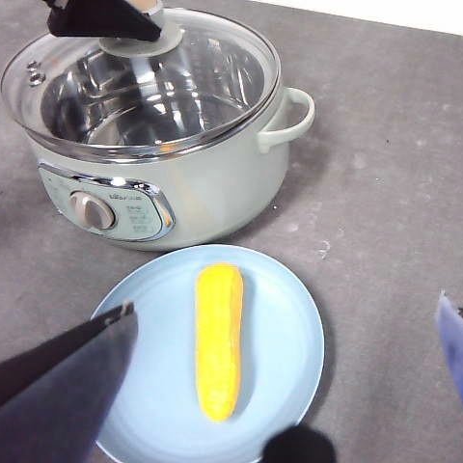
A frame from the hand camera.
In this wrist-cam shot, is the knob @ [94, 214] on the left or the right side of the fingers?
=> left
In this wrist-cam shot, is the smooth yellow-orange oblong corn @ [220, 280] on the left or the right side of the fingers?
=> left
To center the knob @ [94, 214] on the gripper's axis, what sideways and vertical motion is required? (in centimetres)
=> 16.2 cm to the left, 4.6 cm down
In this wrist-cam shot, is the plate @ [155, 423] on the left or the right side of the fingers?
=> left
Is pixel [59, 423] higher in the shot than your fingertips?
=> no
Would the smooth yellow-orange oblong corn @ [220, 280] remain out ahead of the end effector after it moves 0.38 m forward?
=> no
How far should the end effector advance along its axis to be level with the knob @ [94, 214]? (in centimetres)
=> 22.5 cm
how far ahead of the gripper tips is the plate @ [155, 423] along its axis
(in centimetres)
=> 14.2 cm
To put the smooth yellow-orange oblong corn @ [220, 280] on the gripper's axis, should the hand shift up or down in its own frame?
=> down
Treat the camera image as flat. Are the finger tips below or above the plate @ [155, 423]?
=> above
